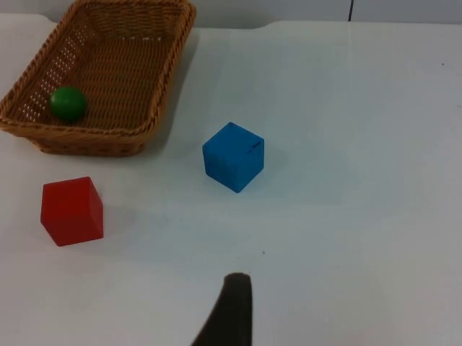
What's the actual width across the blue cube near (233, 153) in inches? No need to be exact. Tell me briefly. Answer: roughly 3 inches
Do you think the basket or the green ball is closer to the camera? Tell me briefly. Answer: The green ball is the nearer one.
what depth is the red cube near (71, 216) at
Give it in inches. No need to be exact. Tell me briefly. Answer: It's 17 inches away.
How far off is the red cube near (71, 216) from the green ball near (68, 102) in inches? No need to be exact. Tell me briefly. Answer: 7 inches
